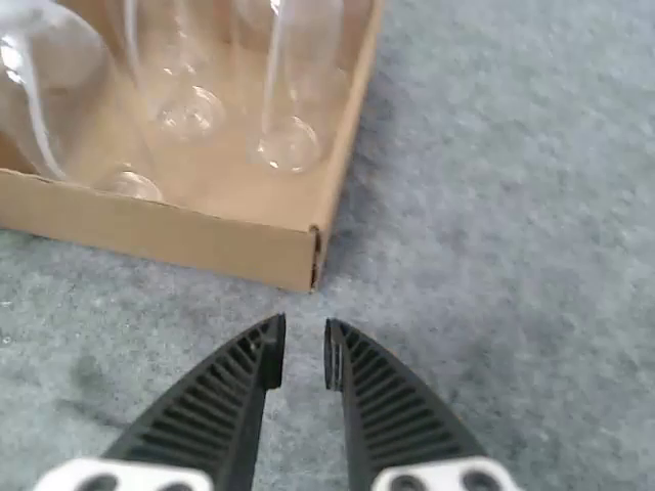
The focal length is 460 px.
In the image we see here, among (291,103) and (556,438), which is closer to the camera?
(556,438)

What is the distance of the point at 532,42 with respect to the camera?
346mm

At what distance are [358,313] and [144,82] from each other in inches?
7.64

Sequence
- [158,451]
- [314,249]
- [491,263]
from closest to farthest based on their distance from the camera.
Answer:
1. [158,451]
2. [314,249]
3. [491,263]

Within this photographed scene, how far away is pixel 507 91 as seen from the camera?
31.1 centimetres

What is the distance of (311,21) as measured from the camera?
25.8 cm

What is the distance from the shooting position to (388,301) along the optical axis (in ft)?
0.710

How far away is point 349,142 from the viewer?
204mm

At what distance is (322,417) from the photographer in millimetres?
187

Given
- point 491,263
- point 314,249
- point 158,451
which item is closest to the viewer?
point 158,451

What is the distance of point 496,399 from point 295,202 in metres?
0.134

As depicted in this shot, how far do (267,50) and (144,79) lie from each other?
7.7 cm

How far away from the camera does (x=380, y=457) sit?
0.264 ft

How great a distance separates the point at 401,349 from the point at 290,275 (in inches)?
2.34

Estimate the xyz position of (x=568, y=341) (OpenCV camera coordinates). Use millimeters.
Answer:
(106, 43, 213)

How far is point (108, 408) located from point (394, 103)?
23.0 centimetres

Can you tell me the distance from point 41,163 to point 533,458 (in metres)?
0.264

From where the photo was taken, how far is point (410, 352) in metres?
0.204

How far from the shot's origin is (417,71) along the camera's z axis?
31.7cm

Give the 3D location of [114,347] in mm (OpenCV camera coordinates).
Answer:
(-93, 42, 193)

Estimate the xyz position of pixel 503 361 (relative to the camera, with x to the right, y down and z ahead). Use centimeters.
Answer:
(7.3, 5.1, 20.5)

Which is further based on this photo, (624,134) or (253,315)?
(624,134)

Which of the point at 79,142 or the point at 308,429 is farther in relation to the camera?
the point at 79,142
